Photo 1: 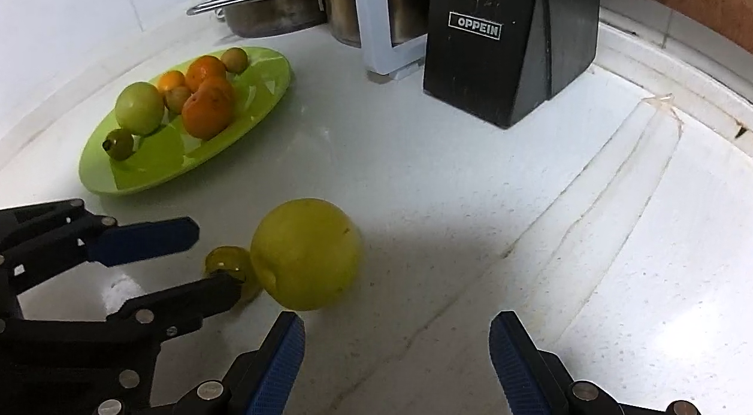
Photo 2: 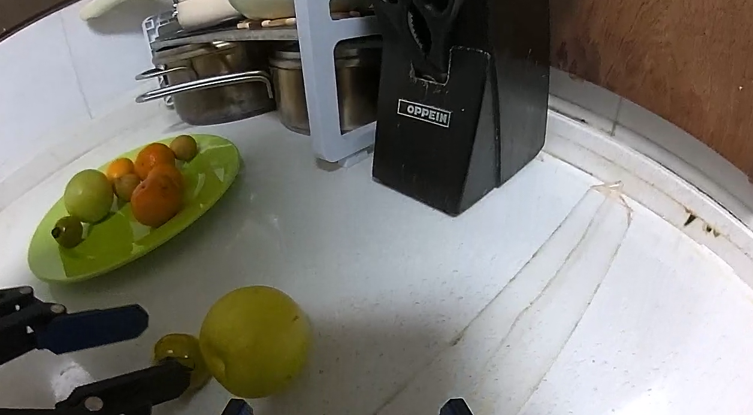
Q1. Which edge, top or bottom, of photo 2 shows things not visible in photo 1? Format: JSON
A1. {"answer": "top"}

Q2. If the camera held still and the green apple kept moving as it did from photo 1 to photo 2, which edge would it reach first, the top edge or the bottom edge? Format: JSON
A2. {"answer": "the bottom edge"}

